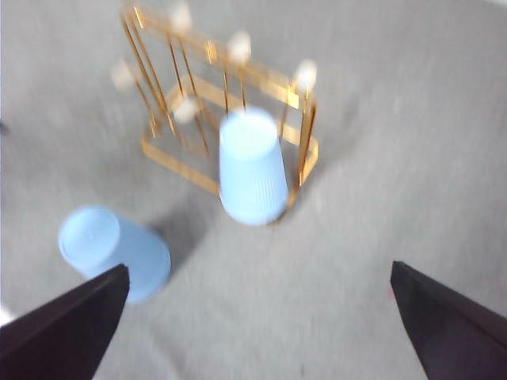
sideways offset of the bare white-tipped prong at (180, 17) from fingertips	left by 91 mm
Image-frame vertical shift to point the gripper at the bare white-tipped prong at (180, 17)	up
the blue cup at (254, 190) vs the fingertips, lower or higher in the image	higher
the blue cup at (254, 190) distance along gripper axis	244 mm
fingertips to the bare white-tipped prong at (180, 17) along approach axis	347 mm
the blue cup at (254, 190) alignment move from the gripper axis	left by 6 mm; down by 65 mm
